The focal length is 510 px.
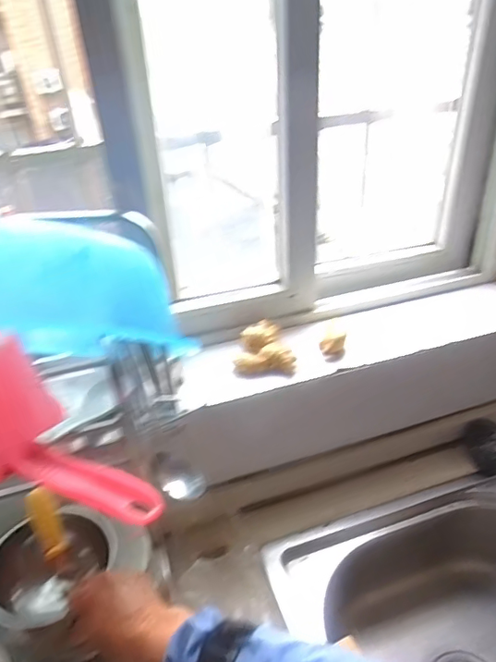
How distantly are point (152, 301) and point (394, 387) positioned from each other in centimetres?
70.1

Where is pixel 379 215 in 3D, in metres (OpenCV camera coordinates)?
(0.272, -0.238, 1.070)

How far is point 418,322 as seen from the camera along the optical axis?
1072 mm

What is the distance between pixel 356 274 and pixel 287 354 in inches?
12.88

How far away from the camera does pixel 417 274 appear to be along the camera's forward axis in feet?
3.327

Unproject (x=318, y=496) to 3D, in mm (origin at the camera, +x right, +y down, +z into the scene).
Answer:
(114, 269, 823)

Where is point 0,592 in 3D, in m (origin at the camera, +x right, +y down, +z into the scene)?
(-0.245, 0.259, 0.509)

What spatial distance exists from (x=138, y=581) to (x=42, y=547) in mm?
133

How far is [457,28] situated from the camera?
82.4cm

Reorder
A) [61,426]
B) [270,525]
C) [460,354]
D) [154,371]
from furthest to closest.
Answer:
[460,354], [270,525], [154,371], [61,426]

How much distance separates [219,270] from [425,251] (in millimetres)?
395

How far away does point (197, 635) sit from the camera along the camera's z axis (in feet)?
1.320

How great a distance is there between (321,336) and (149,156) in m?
0.351

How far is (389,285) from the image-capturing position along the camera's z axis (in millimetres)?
1061

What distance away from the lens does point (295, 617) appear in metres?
0.666

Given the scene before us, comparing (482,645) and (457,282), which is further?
(457,282)

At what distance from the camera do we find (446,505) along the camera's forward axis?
0.795m

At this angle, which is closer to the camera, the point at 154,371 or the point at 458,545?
the point at 154,371

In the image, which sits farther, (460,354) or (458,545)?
(460,354)

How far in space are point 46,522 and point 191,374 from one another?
0.866ft

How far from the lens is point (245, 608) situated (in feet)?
2.068

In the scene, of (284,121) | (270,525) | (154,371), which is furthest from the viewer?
(270,525)

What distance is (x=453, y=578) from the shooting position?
85.8 centimetres
